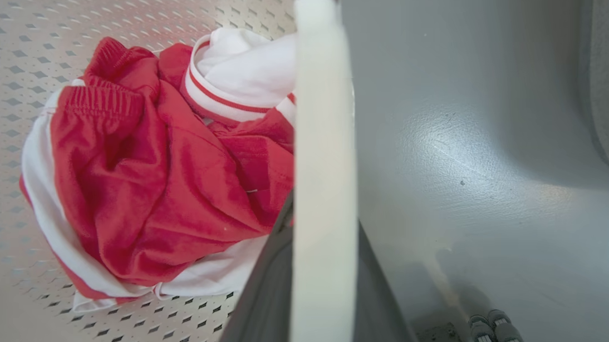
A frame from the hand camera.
Is point (117, 287) more in the foreground than point (532, 258)? Yes or no? Yes
Point (385, 242) — depth? No need to be exact. The depth is 0.34 m.
How far is point (278, 125) from point (525, 290)? No need to be exact. Looks like 0.33 m.
